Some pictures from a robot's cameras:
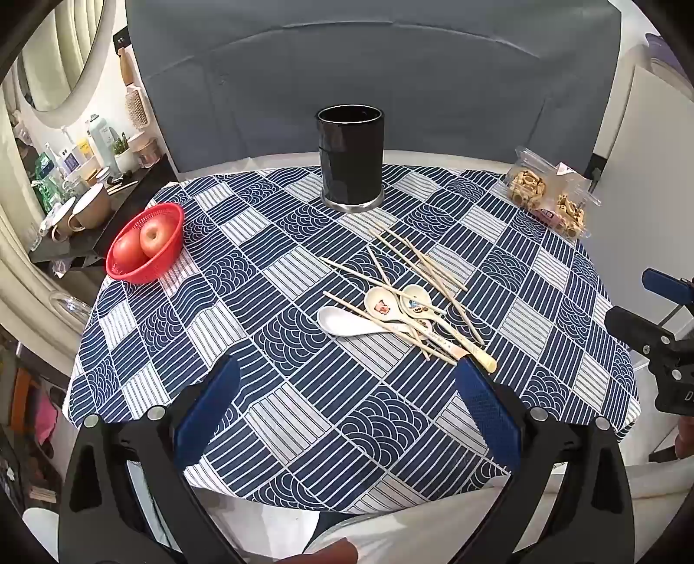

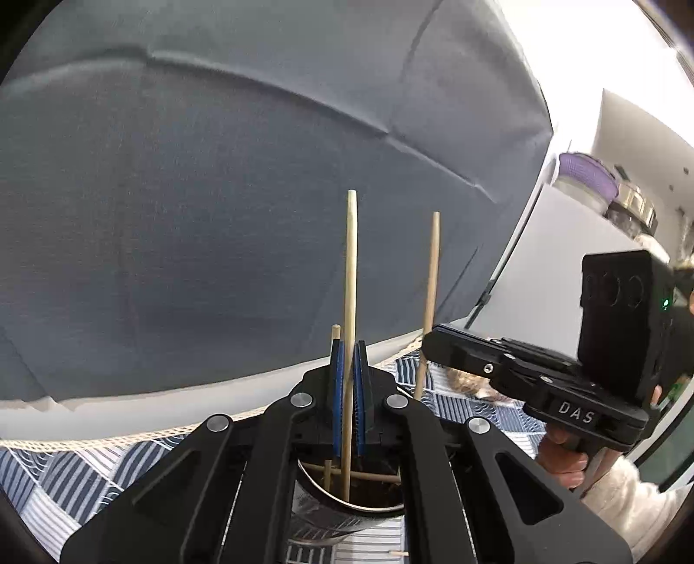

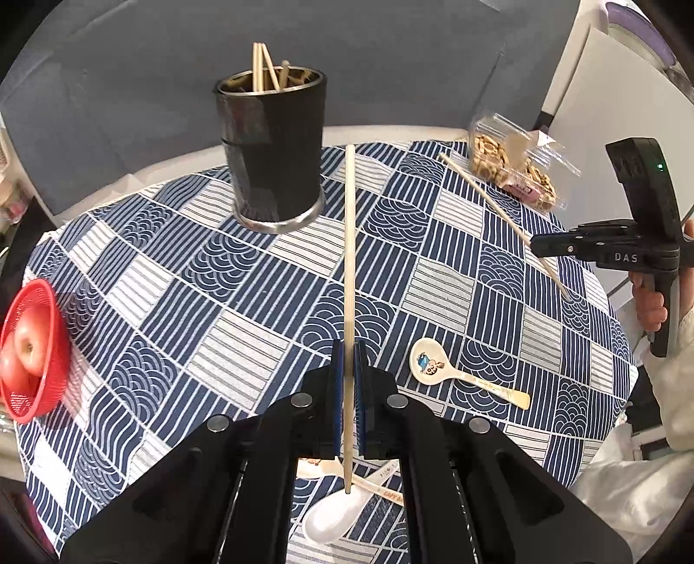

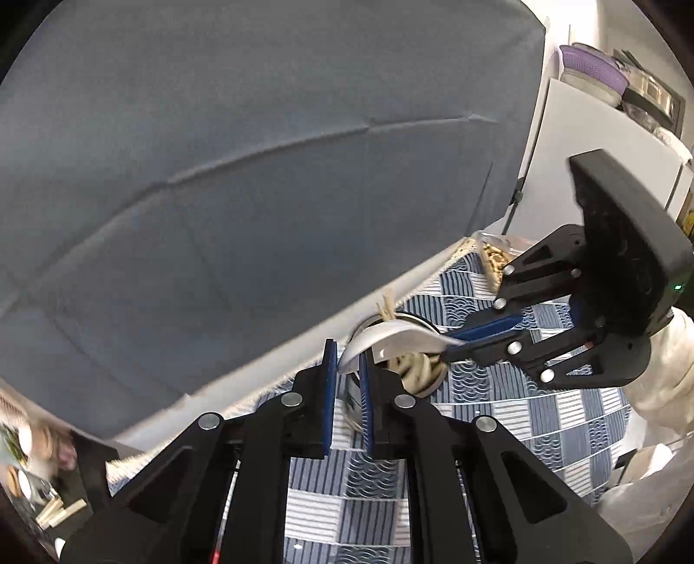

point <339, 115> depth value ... 23.0 cm
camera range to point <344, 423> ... 34.1 cm
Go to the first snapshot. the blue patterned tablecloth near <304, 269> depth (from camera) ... 37.4 cm
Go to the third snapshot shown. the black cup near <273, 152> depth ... 21.5 cm
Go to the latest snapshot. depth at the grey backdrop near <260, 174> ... 22.4 cm
